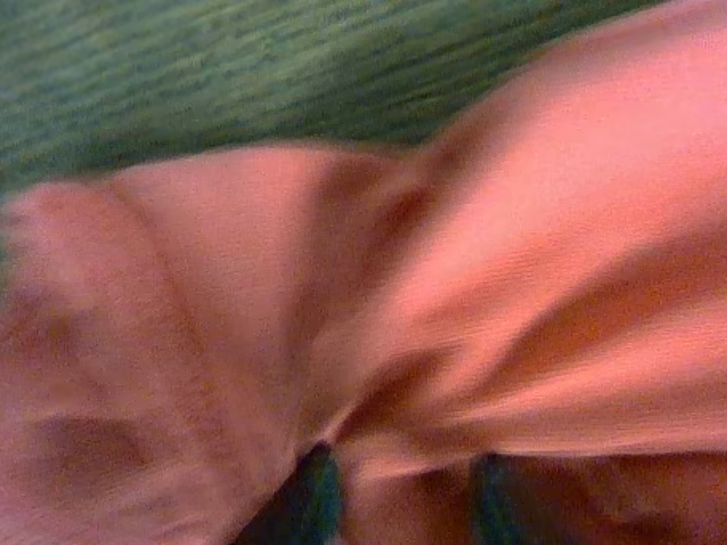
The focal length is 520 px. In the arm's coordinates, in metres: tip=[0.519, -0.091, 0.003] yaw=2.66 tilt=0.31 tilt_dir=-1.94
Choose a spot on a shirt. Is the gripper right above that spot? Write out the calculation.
Shirt: pixel (616, 239)
Spot straight below the gripper: (403, 463)
Error right in the picture ≈ 0.037 m
Error up in the picture ≈ 0.043 m
Picture right, in the arm's axes = (cos(yaw), sin(yaw)) = (cos(2.66), sin(2.66)) = (-0.886, 0.463)
Picture up, in the arm's axes = (-sin(yaw), cos(yaw)) = (-0.463, -0.886)
Move = error right × picture right + error up × picture up = 0.037 × (-0.886, 0.463) + 0.043 × (-0.463, -0.886) = (-0.053, -0.021) m
Goal = tip + move = (0.519, -0.091) + (-0.053, -0.021) = (0.466, -0.112) m
Distance to move = √((-0.053)² + (-0.021)²) = 0.057 m
Lined up (within 0.02 m)? 0.057 ≥ 0.02, so no
